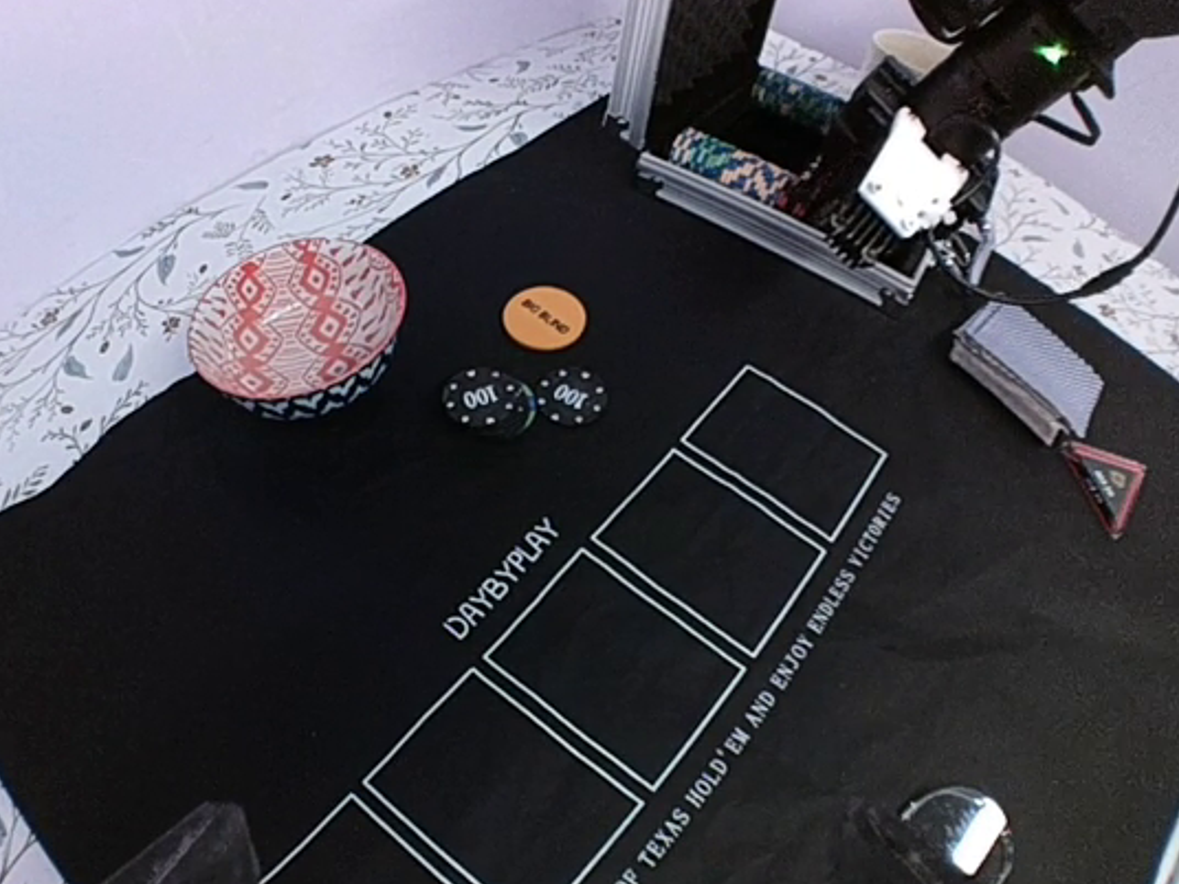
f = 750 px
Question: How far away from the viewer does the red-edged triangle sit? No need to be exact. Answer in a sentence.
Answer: The red-edged triangle appears at a camera distance of 37 centimeters.

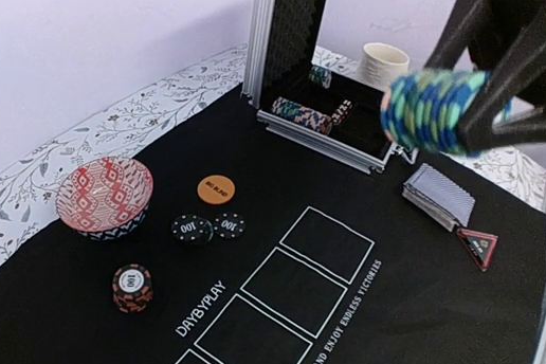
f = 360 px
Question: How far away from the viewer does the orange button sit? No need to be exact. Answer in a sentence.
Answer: The orange button appears at a camera distance of 47 centimeters.

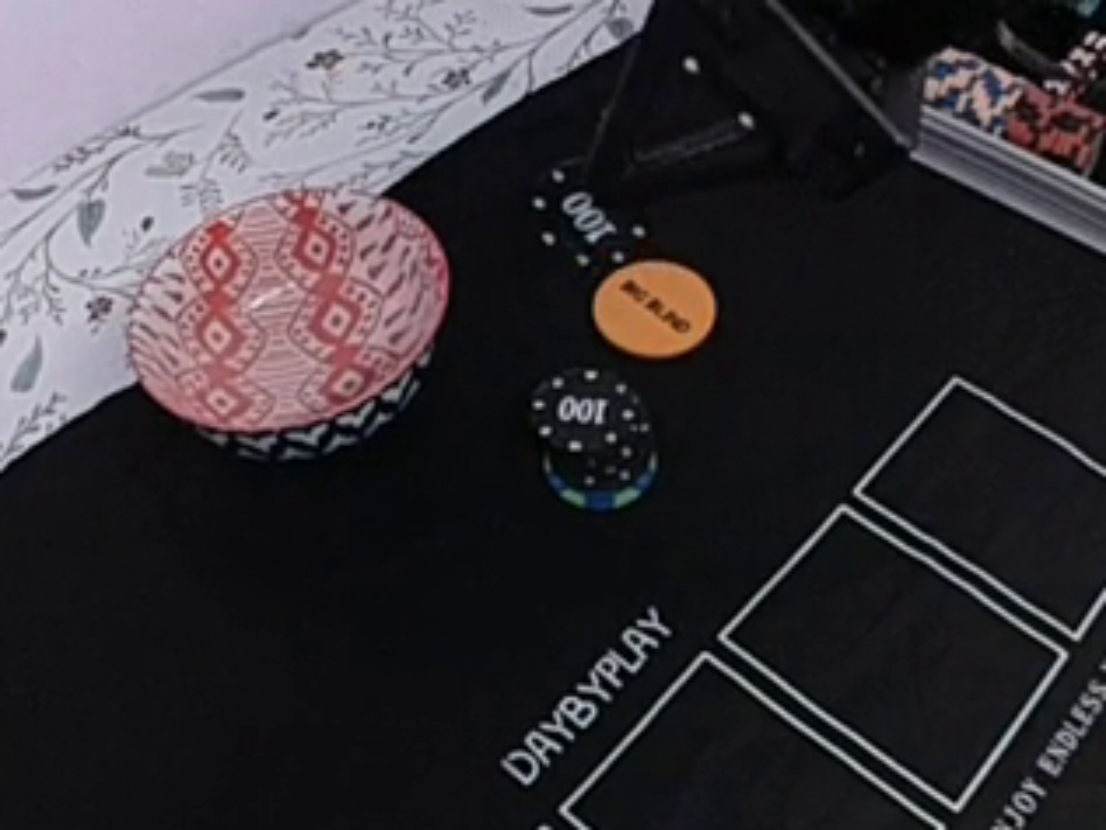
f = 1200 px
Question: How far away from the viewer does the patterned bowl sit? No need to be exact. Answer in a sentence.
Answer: The patterned bowl appears at a camera distance of 45 centimeters.

